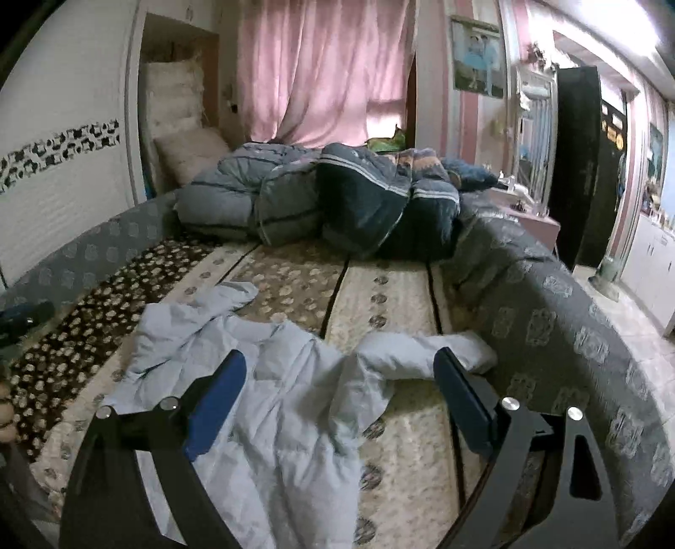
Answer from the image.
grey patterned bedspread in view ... 1.
